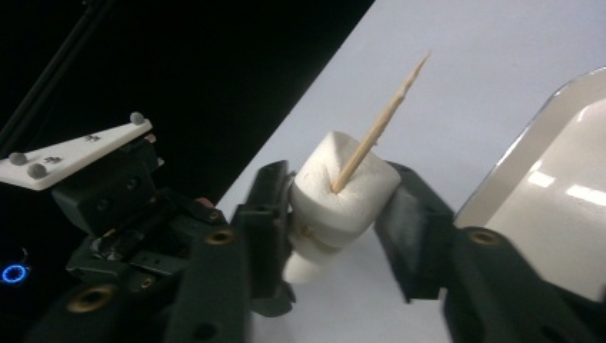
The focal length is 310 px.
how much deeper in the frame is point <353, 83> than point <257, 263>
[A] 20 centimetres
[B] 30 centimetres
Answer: [B]
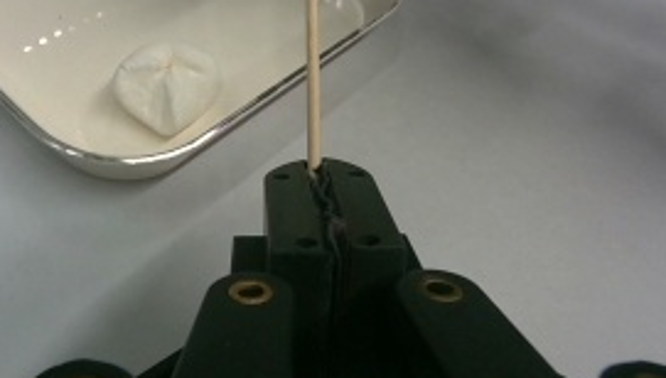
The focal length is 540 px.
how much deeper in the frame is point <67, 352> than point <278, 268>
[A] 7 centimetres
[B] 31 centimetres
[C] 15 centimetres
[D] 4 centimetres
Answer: [D]
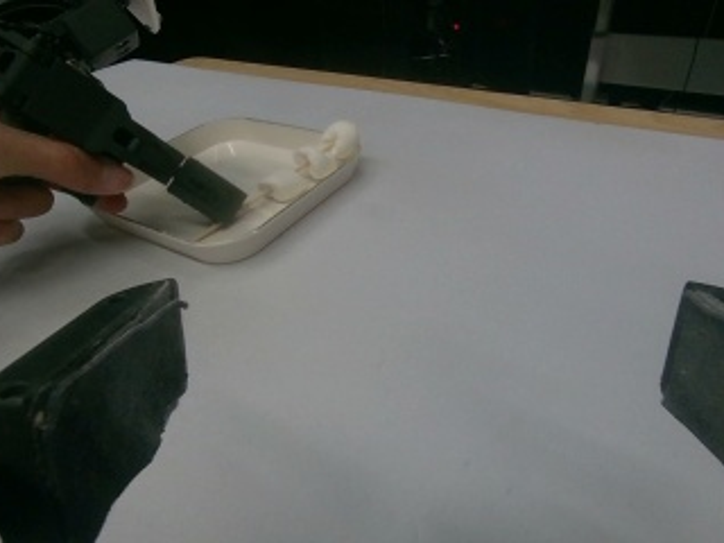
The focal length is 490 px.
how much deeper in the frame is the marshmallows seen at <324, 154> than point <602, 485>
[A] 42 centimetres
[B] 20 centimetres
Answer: [B]
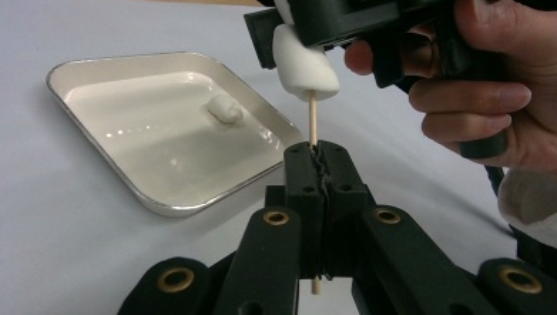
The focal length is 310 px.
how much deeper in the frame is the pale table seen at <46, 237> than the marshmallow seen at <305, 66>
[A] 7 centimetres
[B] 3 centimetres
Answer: [B]
